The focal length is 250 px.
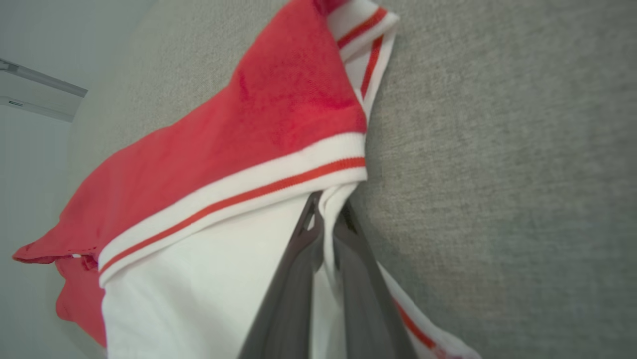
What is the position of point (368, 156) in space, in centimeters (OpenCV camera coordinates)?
(2.1, -0.9, 9.8)

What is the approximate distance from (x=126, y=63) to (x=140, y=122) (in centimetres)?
10.8

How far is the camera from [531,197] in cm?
7.2

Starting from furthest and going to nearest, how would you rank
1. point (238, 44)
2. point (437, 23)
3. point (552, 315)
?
point (238, 44) → point (437, 23) → point (552, 315)

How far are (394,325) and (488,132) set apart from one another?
0.066 meters

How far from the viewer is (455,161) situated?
0.273 feet

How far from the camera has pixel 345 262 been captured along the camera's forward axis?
2.79 inches

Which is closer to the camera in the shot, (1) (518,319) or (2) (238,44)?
(1) (518,319)

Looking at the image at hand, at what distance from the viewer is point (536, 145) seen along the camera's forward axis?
0.072 meters

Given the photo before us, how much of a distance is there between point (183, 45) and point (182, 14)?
0.038 m

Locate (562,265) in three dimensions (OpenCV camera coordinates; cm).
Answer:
(7.0, 2.5, 6.6)

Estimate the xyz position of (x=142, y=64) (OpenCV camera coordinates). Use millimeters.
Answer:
(-172, -113, 238)

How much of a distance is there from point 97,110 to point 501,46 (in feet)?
1.349

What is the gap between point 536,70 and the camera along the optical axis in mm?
74

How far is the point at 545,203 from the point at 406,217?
0.040m

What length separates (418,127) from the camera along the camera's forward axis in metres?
0.090

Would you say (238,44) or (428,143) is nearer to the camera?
(428,143)

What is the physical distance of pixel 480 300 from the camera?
7.6cm

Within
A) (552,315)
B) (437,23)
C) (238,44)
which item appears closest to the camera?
(552,315)

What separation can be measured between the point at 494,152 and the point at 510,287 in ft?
0.137

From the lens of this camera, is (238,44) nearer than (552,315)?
No

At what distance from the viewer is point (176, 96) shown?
0.183 meters

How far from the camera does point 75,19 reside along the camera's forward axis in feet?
2.055
